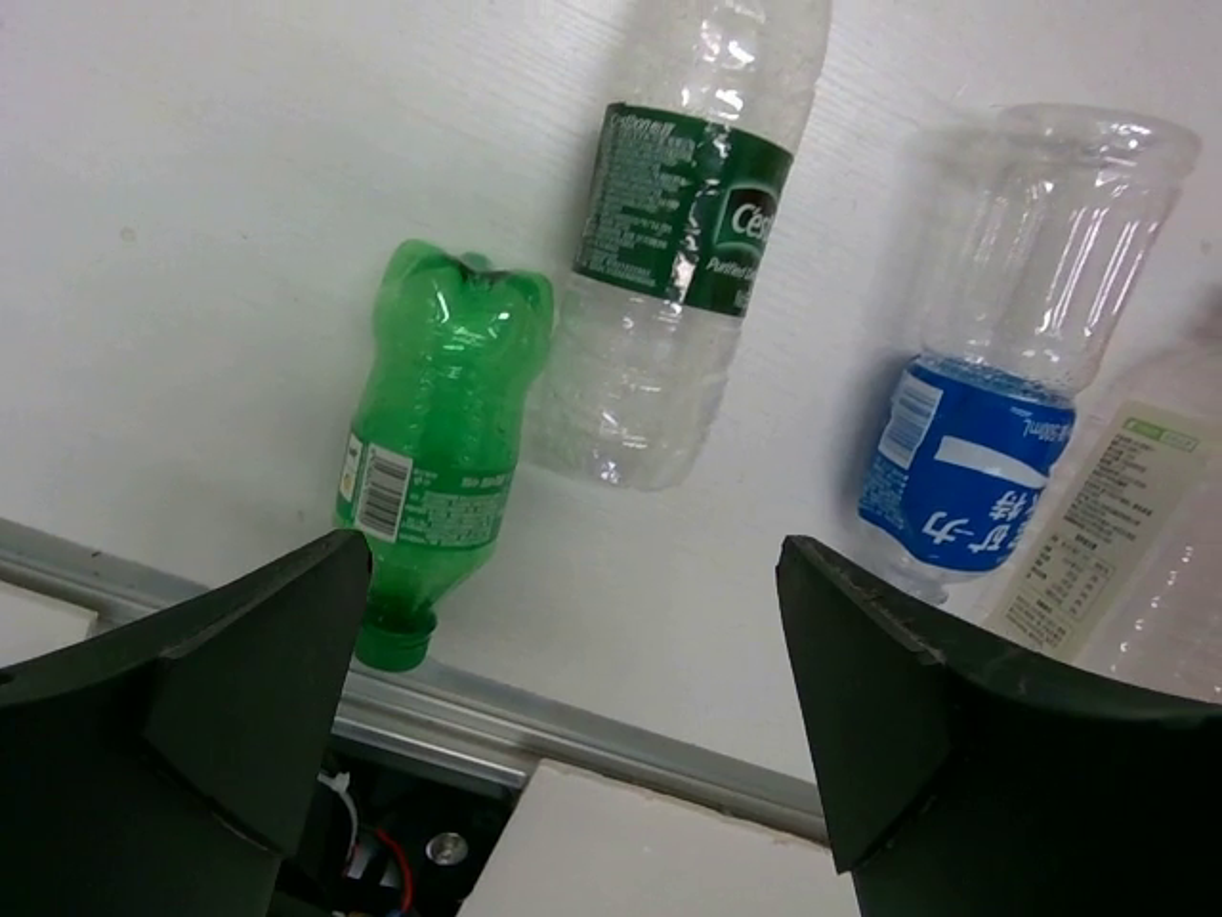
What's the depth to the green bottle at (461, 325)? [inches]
9.0 in.
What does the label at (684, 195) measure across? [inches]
2.3 in.
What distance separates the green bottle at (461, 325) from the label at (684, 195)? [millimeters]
78 mm.
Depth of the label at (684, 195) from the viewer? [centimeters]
22.5 cm.
